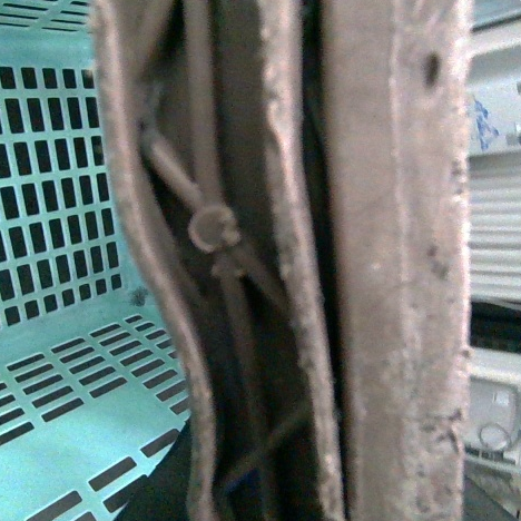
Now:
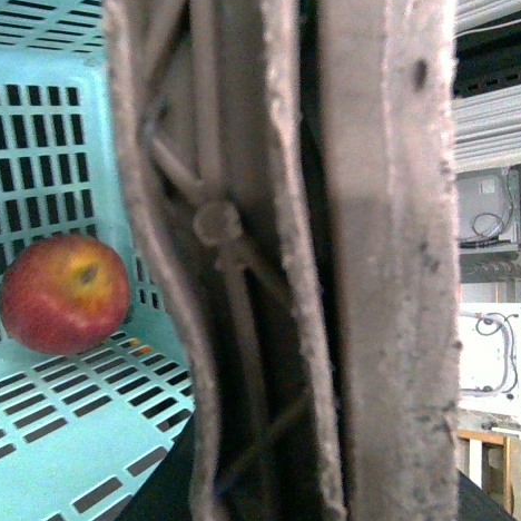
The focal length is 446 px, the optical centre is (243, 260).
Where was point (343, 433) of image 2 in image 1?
on the gripper
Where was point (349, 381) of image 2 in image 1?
on the gripper
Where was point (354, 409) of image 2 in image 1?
on the gripper
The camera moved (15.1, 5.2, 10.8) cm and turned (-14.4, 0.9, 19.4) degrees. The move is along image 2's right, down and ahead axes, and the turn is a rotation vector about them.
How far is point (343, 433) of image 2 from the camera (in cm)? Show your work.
Match in image 1: it moves with the camera, so can't triangulate
Depth ≈ 5.8 cm
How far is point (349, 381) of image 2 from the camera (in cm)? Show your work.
Match in image 1: it moves with the camera, so can't triangulate
Depth ≈ 5.6 cm
